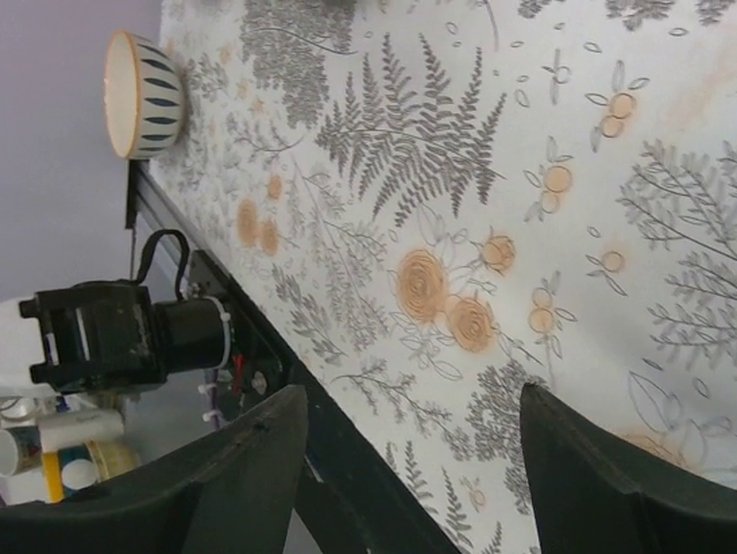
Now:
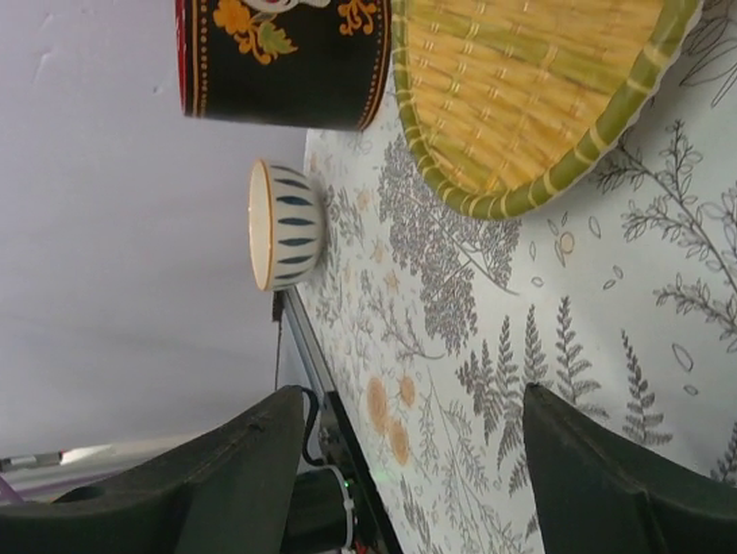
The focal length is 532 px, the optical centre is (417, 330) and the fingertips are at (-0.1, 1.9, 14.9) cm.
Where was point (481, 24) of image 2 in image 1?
out of view
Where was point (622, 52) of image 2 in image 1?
out of view
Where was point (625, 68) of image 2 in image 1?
out of view
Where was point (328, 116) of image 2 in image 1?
out of view
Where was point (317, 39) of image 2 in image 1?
out of view
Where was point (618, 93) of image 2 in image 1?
out of view
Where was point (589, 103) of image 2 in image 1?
out of view
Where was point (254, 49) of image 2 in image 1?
out of view
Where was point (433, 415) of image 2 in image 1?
[298, 189]
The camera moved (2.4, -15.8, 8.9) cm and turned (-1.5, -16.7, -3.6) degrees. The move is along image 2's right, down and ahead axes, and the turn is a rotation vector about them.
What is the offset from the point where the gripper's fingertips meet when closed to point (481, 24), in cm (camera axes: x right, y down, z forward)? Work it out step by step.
In image 1: out of view, so can't triangulate
Depth ≈ 20.7 cm
Right of the camera = (x - centre x) · depth / focal length = (481 - 417) · 20.7 / 532 = 2.5 cm
Down from the camera = (y - centre y) · depth / focal length = (24 - 330) · 20.7 / 532 = -11.9 cm
Offset = (right, down, depth) - fingertips = (2.5, -11.9, 20.7) - (-0.1, 1.9, 14.9) = (2.6, -13.8, 5.8) cm
Would closing now pinch that exact spot? no
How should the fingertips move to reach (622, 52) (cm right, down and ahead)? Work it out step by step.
In image 1: out of view, so can't triangulate
Depth ≈ 13.8 cm
Right of the camera = (x - centre x) · depth / focal length = (622 - 417) · 13.8 / 532 = 5.3 cm
Down from the camera = (y - centre y) · depth / focal length = (52 - 330) · 13.8 / 532 = -7.2 cm
Offset = (right, down, depth) - fingertips = (5.3, -7.2, 13.8) - (-0.1, 1.9, 14.9) = (5.4, -9.1, -1.1) cm
Would closing now pinch that exact spot? no
